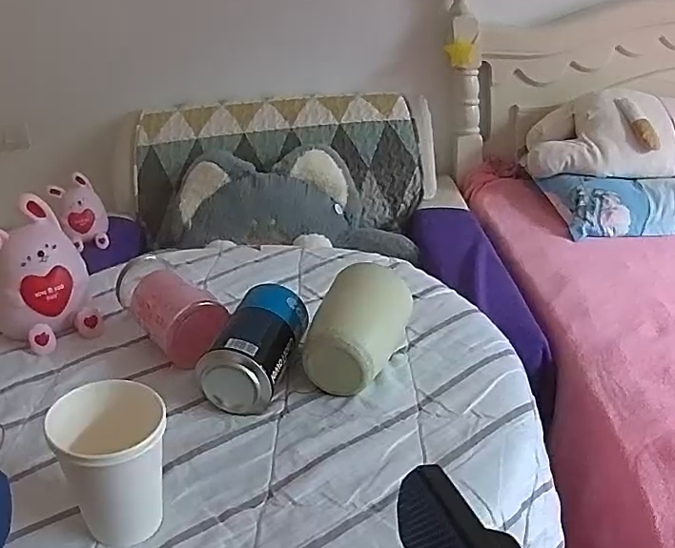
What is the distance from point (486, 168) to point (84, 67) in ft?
3.587

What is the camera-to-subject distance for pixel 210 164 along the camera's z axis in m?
1.269

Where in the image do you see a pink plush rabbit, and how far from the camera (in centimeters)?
(39, 281), 54.4 centimeters

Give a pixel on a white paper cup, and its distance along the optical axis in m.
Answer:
(111, 459), 0.290 m

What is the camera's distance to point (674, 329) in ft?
2.709

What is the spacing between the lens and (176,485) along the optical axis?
0.384 m

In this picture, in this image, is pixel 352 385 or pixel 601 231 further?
pixel 601 231

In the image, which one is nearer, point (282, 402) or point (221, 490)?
point (221, 490)

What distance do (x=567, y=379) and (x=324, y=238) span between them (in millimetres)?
584

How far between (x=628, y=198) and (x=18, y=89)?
1590mm

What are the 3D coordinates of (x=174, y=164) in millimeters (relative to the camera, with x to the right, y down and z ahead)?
(-372, -260, 1324)

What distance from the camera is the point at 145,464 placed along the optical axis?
308 mm

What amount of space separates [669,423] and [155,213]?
3.726ft

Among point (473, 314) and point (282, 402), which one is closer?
point (282, 402)

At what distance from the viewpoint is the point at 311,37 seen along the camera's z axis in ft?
4.611

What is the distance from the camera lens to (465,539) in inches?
3.65

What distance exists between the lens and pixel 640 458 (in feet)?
1.984

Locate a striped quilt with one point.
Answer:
(309,524)

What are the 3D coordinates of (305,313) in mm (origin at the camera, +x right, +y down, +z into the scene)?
(-29, 35, 534)

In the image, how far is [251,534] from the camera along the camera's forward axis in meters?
0.344
